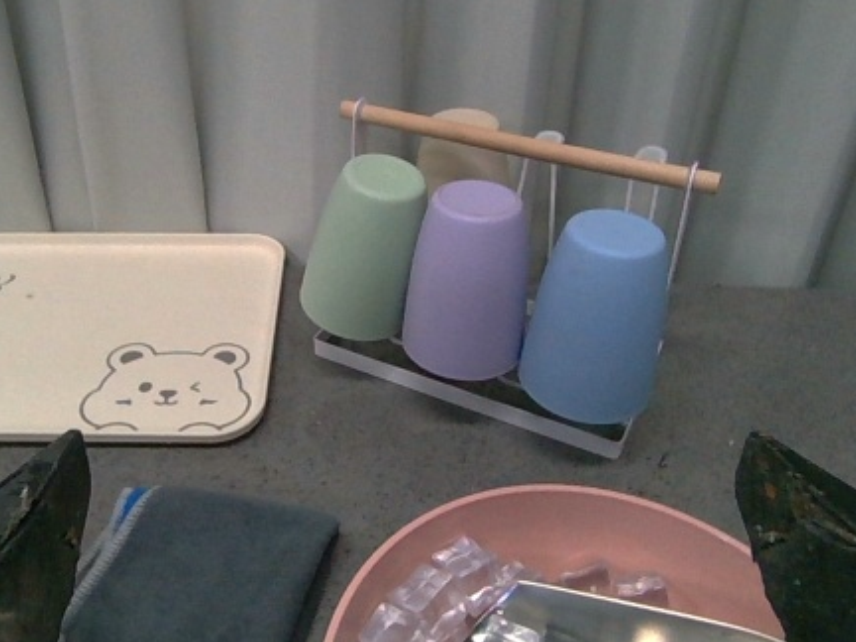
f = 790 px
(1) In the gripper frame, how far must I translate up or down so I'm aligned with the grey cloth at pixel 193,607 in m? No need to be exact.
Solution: 0.27 m down
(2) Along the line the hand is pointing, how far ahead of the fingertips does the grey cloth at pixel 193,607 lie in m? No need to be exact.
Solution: 0.18 m
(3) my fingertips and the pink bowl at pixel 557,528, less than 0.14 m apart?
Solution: no
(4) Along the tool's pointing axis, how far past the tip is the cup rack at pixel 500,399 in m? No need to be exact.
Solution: 0.34 m
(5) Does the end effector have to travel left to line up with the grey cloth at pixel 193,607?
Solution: yes
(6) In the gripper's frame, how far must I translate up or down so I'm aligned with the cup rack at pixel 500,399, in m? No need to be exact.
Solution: 0.27 m down
